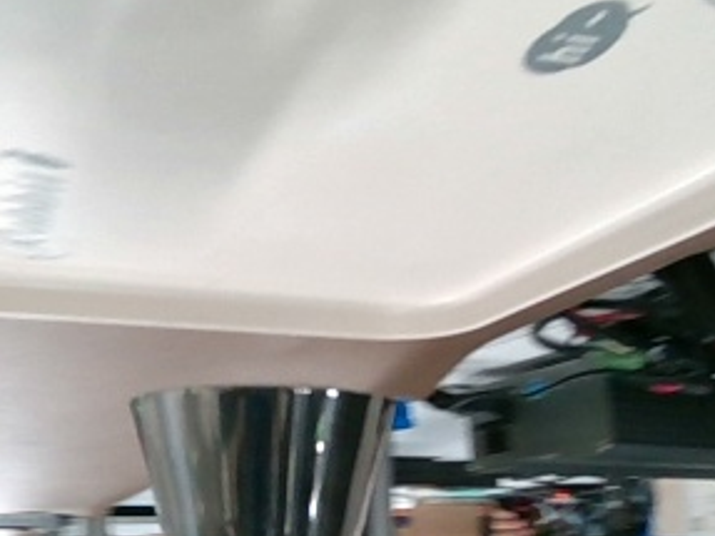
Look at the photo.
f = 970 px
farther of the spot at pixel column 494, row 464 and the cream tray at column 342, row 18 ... The spot at pixel column 494, row 464.
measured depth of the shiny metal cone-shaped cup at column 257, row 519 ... 13.1 centimeters.
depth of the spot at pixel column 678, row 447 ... 53.8 centimeters.
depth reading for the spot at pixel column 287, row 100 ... 22.0 centimeters.
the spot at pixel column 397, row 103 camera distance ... 22.4 centimeters.
